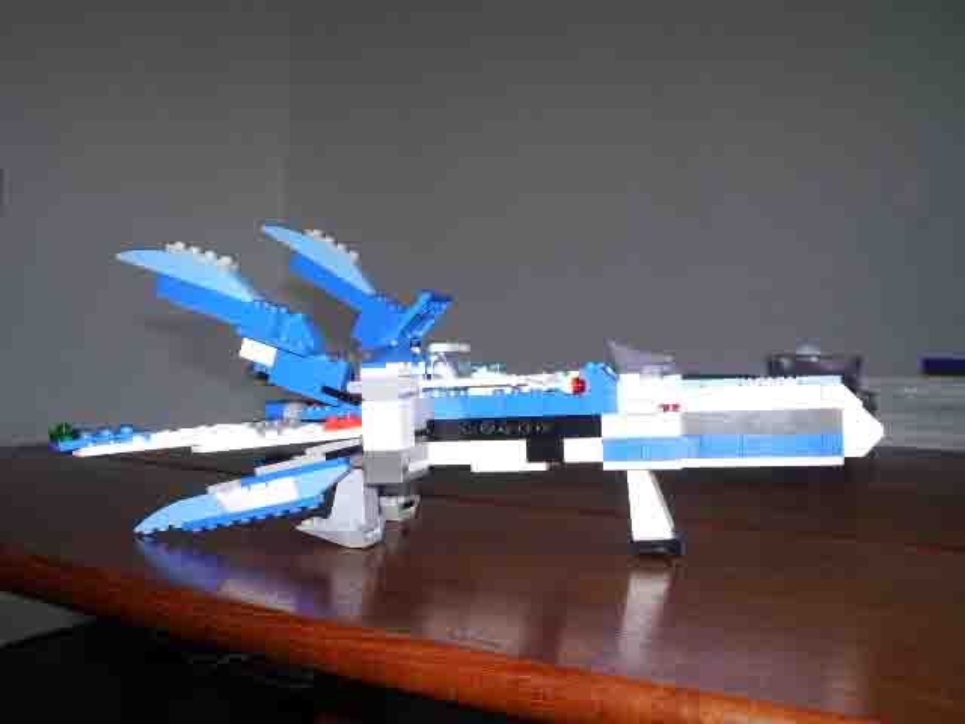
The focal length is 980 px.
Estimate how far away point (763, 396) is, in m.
0.384
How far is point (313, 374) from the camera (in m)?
0.376
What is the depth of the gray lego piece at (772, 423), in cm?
39.5
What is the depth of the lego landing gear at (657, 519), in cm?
38.9
